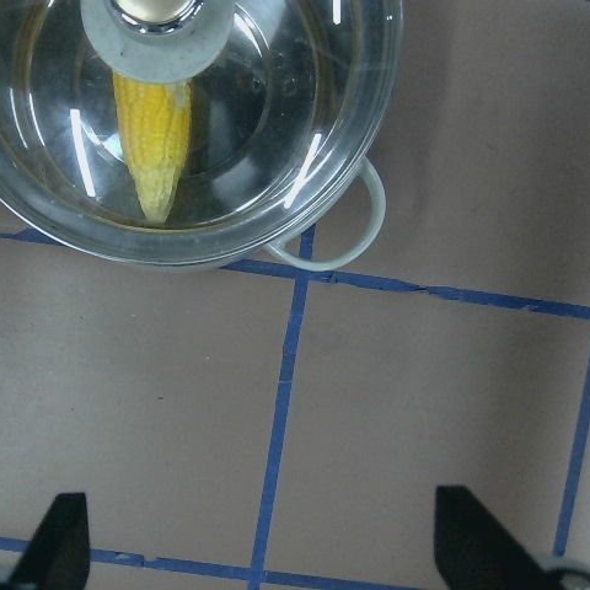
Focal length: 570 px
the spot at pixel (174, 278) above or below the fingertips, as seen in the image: above
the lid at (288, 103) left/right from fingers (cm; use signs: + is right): 4
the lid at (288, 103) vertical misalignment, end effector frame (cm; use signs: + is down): -16
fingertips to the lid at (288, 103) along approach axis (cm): 24
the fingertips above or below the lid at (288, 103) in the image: below
